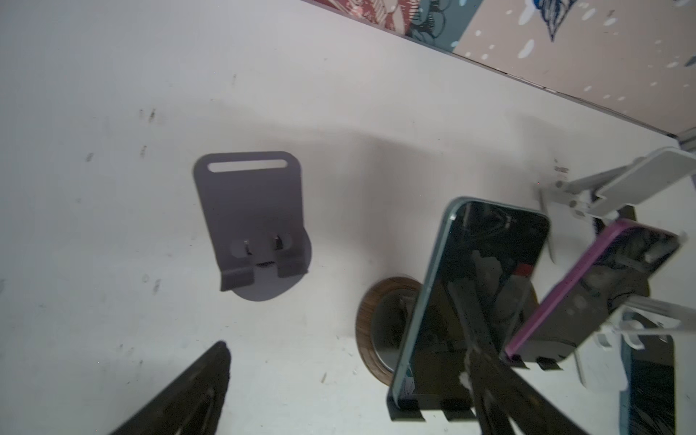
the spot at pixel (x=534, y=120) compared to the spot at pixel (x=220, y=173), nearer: the spot at pixel (x=220, y=173)
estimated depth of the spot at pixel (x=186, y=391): 0.070 m
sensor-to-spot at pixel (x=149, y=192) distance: 0.220 m
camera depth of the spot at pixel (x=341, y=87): 0.309 m
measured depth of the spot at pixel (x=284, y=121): 0.275 m
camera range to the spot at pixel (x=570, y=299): 0.197 m
